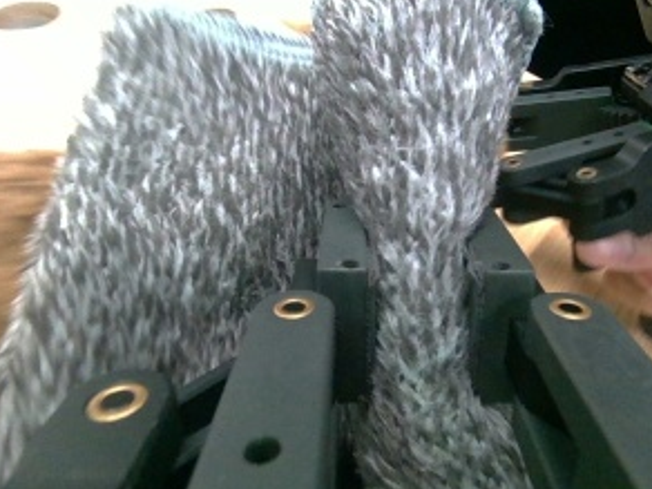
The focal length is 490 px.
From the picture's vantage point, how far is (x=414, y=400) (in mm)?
83

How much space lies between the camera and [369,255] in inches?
3.46

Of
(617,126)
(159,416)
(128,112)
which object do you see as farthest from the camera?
(617,126)

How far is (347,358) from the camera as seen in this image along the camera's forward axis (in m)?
0.084

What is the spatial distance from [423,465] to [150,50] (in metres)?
0.110

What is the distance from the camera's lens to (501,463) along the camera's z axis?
0.081m

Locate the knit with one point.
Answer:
(235, 199)

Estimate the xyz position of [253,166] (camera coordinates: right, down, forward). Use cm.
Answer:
(-1.8, -1.9, 12.3)

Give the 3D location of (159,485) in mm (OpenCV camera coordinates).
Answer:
(-20, 29, 59)

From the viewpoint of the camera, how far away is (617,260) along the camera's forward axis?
15.1 cm

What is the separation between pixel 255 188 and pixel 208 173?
0.043 feet

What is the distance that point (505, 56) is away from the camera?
0.300 ft

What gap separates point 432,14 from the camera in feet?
0.290

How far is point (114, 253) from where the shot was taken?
122mm

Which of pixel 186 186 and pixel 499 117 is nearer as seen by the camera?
pixel 499 117

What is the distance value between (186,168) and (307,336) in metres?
0.069

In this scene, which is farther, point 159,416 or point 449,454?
point 449,454

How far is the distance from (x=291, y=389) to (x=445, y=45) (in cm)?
6.8
